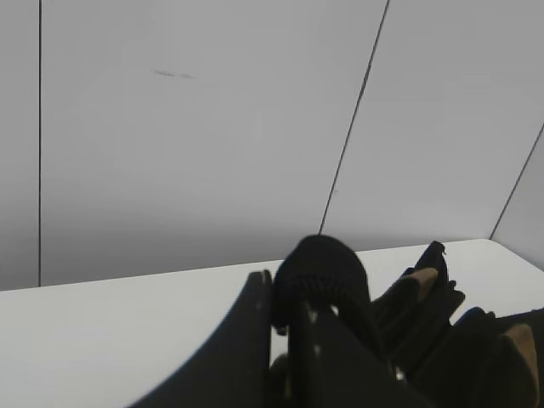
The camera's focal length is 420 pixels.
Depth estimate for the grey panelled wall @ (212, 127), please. about 22 inches
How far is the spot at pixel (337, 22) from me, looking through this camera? about 22 inches
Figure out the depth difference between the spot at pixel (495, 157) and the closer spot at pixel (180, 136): about 9 inches
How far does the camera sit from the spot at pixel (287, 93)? about 23 inches
